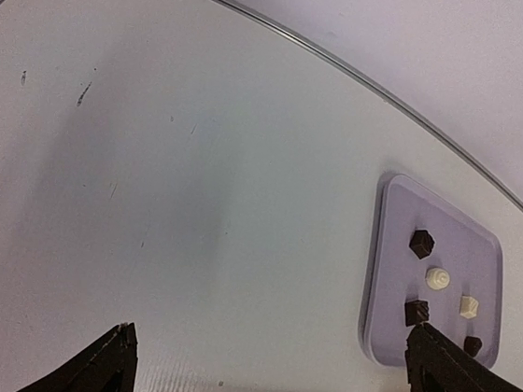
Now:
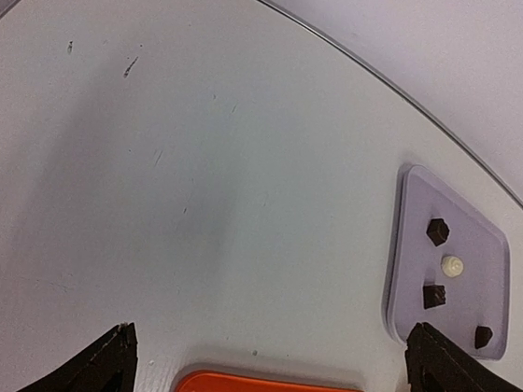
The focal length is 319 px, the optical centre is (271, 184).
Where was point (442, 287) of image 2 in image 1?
[425, 304]
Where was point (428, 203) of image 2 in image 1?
[411, 214]
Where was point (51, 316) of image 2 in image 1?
[21, 353]
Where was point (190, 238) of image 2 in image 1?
[148, 273]
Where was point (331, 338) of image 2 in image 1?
[301, 364]
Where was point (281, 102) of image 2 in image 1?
[247, 117]
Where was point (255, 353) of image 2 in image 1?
[221, 383]
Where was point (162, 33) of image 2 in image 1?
[118, 51]
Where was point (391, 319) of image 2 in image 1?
[368, 341]
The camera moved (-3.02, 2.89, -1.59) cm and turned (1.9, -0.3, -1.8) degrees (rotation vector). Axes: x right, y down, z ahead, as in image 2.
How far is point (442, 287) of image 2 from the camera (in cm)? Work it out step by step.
In image 1: (425, 304)
Lens distortion: too large to triangulate
Depth ≈ 32.0 cm
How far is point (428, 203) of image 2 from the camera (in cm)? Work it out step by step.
In image 1: (411, 214)
Lens distortion: too large to triangulate
Depth ≈ 37.3 cm
